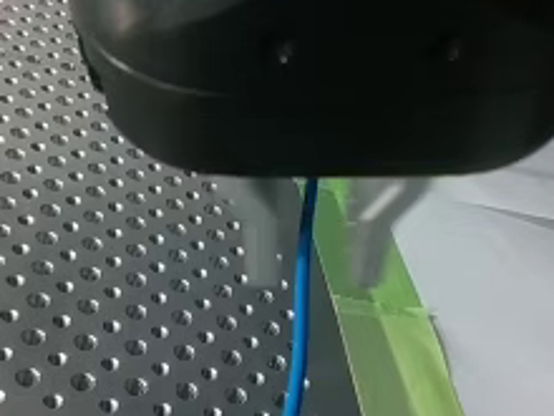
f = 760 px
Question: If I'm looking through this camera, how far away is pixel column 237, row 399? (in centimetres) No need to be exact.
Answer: ~30 cm

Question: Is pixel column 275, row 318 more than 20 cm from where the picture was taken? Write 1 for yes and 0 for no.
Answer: 1

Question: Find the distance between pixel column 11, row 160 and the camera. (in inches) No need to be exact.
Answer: ~15 in

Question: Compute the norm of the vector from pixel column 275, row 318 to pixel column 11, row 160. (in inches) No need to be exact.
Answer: ~6 in

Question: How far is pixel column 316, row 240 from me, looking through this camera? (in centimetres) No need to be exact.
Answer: ~40 cm

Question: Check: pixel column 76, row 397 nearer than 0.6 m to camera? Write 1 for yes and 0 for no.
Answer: 1

